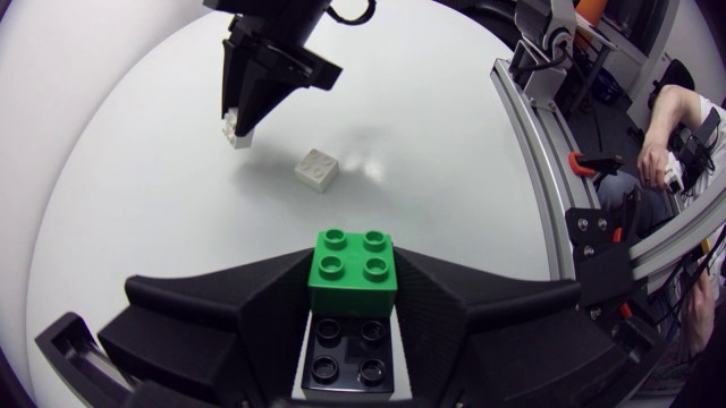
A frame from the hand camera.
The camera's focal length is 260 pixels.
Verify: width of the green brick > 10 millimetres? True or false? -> True
